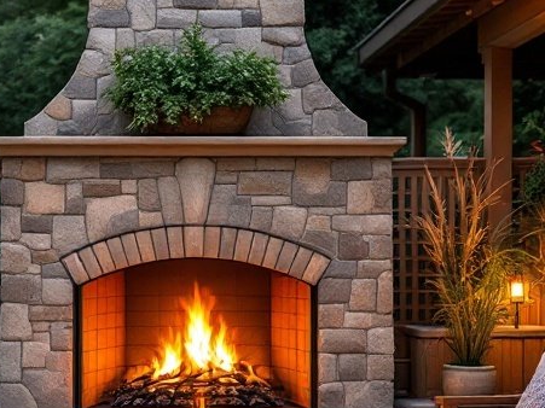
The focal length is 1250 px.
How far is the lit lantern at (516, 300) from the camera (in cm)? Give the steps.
Edges: (517, 277), (517, 327)
True size ≈ 30.1 cm
Size in the image = 327 - 277 = 50 px
Distance = focal length · true size / size in the image = 1250 · 30.1 / 50 = 752.5 cm
